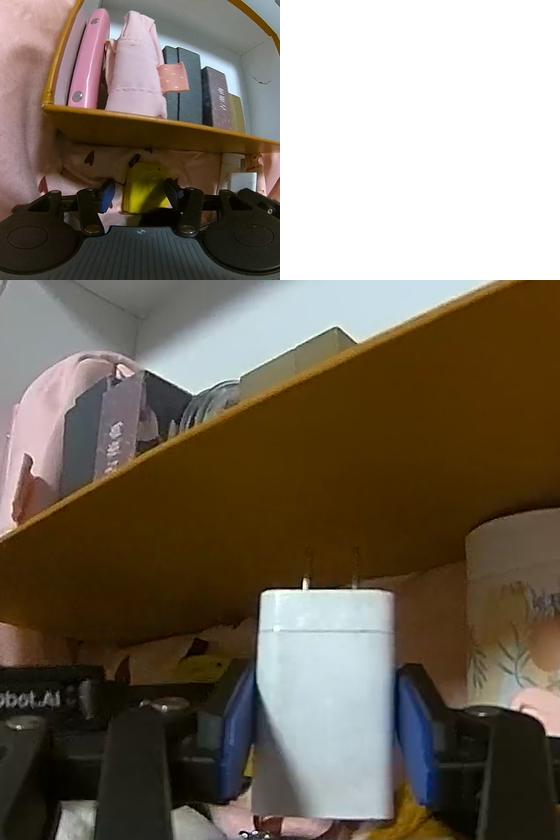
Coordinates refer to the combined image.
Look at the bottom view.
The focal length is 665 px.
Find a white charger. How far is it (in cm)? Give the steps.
Pixel: (325, 707)
Opposite edges: (321, 819), (326, 590)
Size in the image = √((326 - 321)² + (819 - 590)²) = 229 px
Actual size ≈ 4.8 cm
Distance = focal length × actual size / size in the image = 665 × 4.8 / 229 = 13.9 cm
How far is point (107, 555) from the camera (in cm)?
20.4
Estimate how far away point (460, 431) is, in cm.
14.7
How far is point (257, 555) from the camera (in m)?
0.212
